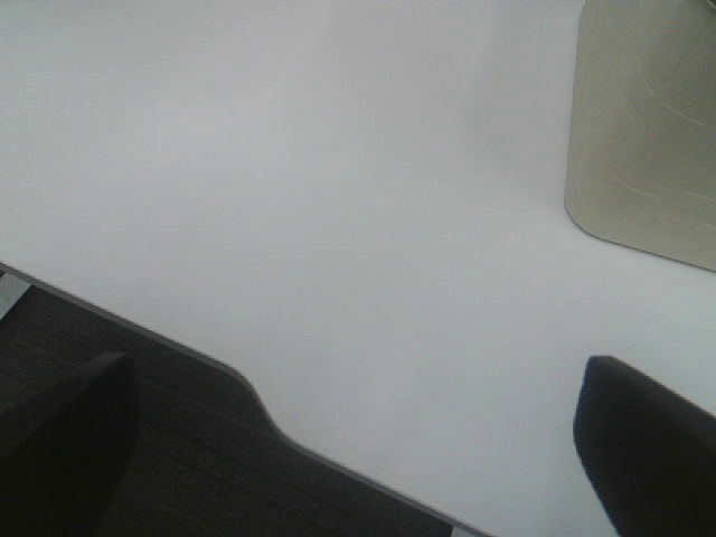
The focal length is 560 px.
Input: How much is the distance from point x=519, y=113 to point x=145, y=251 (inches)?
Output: roughly 12.9 in
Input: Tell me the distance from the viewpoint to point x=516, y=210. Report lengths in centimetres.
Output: About 43.3 cm.
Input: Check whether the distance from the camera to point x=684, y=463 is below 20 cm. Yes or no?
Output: yes
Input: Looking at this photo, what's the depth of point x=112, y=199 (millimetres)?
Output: Its depth is about 395 mm.
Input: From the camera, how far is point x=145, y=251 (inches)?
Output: I'd say 14.8 in.
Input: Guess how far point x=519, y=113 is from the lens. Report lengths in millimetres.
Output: 492 mm or so.
